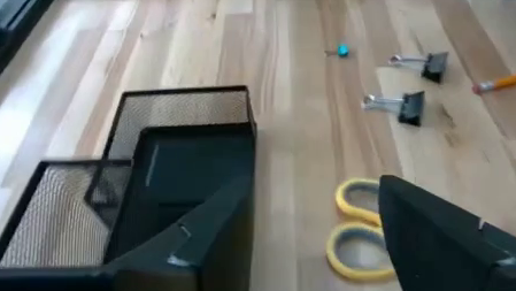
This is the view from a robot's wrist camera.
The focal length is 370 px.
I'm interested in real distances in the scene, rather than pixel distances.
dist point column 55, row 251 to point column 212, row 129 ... 16 cm.
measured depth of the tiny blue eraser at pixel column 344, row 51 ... 39 cm.
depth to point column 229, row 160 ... 32 cm.
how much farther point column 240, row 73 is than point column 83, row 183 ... 17 cm.
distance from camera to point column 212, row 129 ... 34 cm.
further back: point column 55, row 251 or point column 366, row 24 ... Point column 366, row 24.
